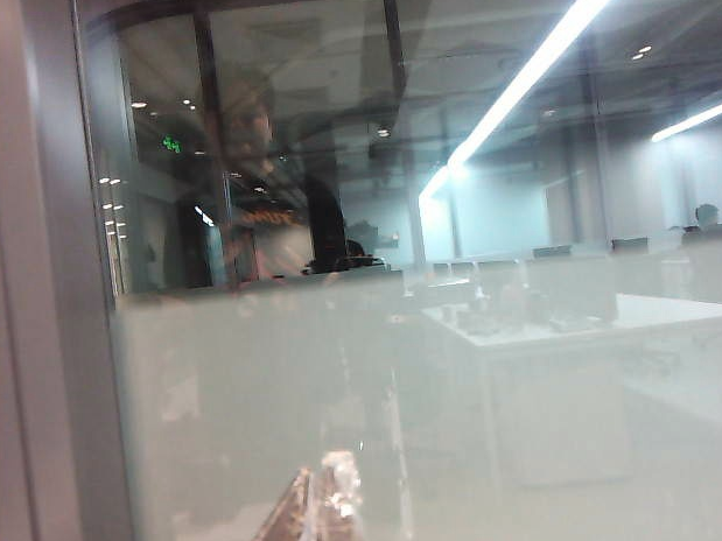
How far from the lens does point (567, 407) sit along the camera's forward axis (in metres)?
0.379

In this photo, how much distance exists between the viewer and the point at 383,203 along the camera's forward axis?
3001 millimetres

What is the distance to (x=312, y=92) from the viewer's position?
2.847 meters

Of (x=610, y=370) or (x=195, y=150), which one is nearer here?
(x=610, y=370)

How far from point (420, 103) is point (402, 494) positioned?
9.334 ft

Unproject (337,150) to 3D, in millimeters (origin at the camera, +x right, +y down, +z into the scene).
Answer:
(-136, -700, 3106)

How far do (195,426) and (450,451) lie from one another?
181 mm

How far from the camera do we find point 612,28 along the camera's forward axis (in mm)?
2611

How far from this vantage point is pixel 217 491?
1.229 ft

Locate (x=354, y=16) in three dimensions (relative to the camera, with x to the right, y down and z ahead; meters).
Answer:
(-0.035, -1.298, 2.728)

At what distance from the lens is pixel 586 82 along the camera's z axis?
266.8cm

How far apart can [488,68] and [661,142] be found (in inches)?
38.29

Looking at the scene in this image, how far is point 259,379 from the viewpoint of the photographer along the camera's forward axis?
1.241ft

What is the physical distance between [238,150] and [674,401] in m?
2.751

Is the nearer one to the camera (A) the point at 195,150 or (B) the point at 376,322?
(B) the point at 376,322

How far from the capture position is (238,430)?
37.6 cm

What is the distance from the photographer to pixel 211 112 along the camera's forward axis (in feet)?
9.339

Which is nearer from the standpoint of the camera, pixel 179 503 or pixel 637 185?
pixel 179 503

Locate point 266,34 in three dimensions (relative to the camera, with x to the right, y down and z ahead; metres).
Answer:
(-0.488, -1.223, 2.768)

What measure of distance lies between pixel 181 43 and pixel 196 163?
2.018 feet

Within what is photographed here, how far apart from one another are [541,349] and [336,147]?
2.849 metres
